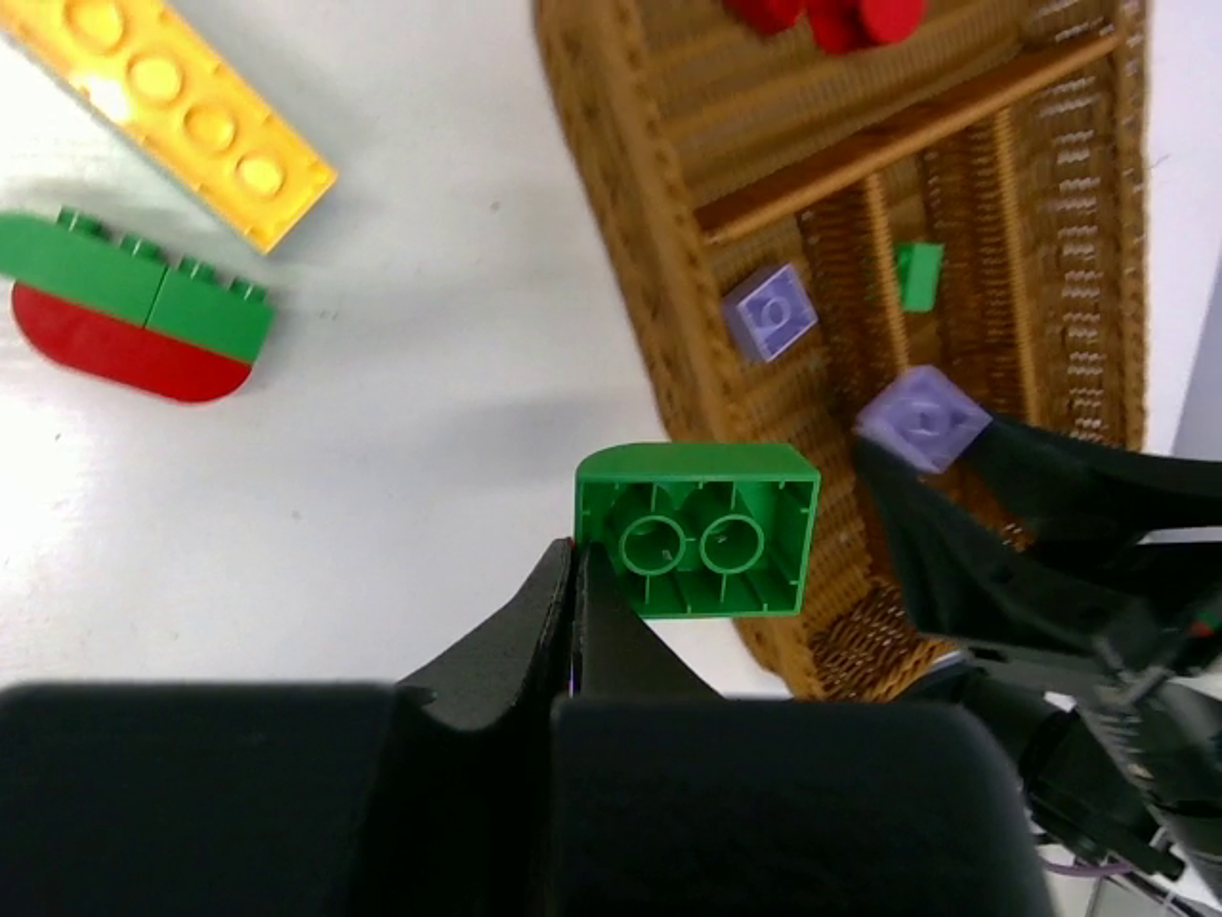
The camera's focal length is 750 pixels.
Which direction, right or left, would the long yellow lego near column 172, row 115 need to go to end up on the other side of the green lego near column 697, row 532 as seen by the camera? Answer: right
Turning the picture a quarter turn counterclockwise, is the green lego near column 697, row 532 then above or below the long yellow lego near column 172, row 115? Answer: above
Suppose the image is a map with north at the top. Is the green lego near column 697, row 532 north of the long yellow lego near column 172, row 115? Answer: no
